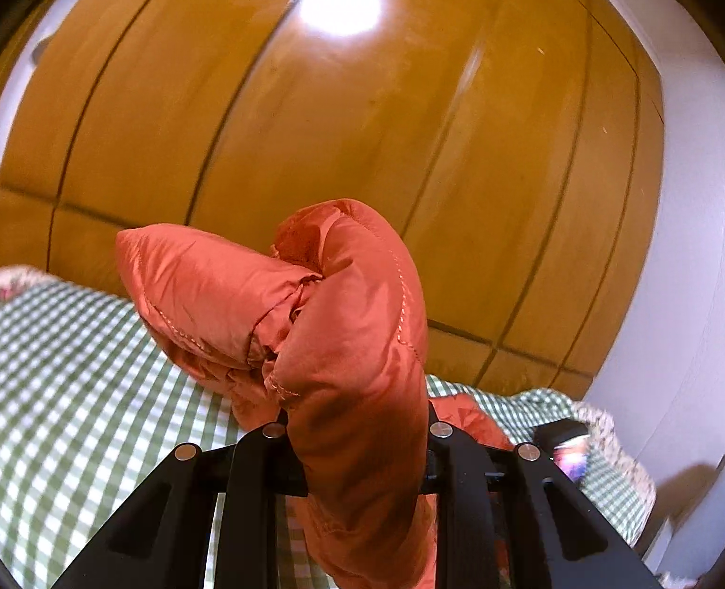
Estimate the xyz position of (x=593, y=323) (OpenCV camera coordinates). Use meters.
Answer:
(0.845, 0.096, 0.831)

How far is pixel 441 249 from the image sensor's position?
0.60 metres

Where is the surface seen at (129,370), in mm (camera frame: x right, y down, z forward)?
(-316, 100, 299)

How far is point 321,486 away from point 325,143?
0.53m

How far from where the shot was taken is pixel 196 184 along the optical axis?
0.45 meters

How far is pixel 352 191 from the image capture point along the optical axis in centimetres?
52.2

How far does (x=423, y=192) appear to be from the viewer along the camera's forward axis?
1.809 ft

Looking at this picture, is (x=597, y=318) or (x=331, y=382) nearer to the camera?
(x=331, y=382)

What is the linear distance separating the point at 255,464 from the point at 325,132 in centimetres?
53.6

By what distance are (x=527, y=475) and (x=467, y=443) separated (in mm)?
20

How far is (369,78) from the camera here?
0.46 m

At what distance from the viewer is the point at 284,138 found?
1.520ft

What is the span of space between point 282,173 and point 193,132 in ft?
0.65

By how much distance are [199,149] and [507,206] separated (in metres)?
0.65

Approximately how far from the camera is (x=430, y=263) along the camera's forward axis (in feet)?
1.98

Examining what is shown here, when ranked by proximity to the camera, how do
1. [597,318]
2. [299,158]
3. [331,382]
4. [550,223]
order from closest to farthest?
[331,382], [299,158], [550,223], [597,318]

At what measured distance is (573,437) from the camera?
0.595 ft

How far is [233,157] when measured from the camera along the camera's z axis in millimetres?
453

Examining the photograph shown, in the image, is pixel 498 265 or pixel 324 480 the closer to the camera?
pixel 324 480

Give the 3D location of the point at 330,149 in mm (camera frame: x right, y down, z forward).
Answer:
(-57, -263, 488)

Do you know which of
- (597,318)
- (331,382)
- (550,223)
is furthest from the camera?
(597,318)

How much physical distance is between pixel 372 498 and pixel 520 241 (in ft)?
2.34

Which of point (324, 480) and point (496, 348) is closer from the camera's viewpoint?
point (324, 480)
